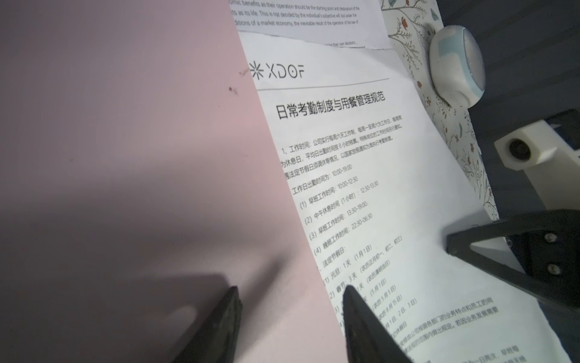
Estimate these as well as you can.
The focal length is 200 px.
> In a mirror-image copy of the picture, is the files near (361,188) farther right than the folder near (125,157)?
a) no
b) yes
a)
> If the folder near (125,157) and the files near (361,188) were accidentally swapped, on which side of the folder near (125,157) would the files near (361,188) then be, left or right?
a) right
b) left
b)
